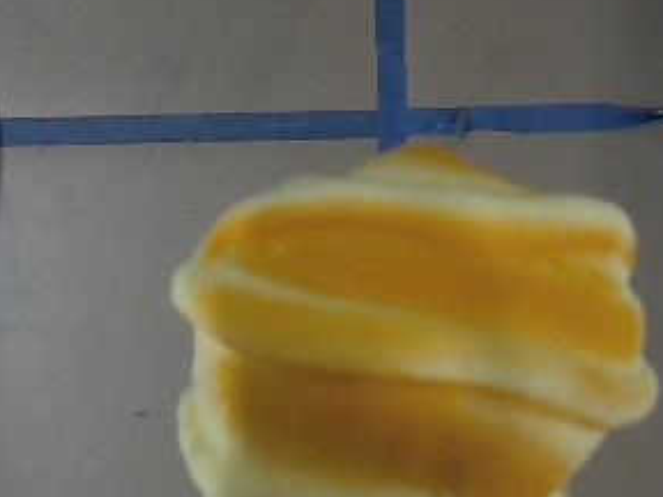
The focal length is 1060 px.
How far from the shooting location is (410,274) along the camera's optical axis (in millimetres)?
159

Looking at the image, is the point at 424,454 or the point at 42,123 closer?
the point at 424,454

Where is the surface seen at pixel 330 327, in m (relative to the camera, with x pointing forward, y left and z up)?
(0.155, 0.000, -0.012)

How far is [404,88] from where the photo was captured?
36.4 cm

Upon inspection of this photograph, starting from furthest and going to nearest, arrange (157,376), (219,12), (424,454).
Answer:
1. (157,376)
2. (219,12)
3. (424,454)

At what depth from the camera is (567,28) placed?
35.9 centimetres

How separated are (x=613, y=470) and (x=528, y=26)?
0.17m

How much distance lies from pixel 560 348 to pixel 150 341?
25.6cm

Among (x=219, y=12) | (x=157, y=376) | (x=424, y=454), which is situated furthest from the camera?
(x=157, y=376)

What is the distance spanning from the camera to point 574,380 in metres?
0.16

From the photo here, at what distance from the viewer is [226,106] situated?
364 millimetres

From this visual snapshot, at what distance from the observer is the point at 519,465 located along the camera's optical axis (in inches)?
6.08

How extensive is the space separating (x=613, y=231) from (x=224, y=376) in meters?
0.07

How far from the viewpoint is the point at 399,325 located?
0.15 meters

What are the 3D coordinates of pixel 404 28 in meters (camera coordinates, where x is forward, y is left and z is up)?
(0.357, -0.024, 0.074)

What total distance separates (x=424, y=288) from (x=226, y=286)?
3.0cm

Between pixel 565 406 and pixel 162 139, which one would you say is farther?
pixel 162 139

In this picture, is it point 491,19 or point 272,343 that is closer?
point 272,343

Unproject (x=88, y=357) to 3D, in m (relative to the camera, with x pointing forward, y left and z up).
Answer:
(0.394, 0.090, -0.041)

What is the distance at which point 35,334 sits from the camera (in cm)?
39.1

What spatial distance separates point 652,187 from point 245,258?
25.2 cm

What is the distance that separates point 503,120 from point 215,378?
231 millimetres

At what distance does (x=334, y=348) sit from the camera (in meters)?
0.15
